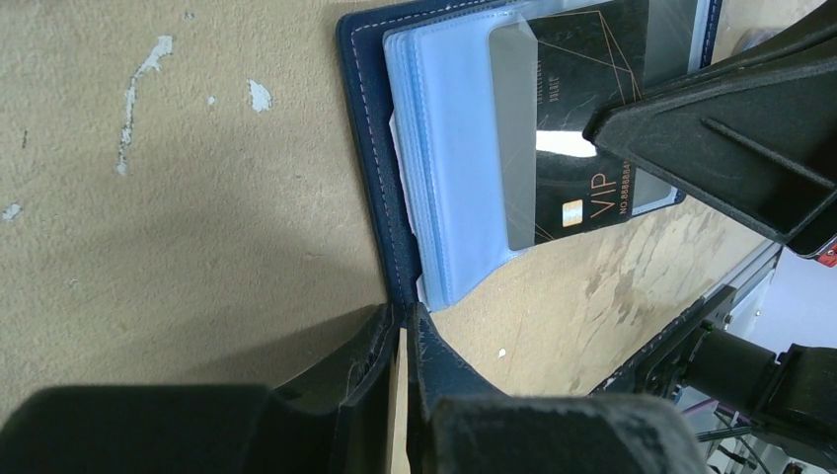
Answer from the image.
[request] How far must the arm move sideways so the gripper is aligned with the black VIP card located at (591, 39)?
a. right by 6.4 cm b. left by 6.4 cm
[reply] a
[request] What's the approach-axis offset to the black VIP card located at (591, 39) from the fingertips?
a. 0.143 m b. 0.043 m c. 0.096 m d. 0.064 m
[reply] d
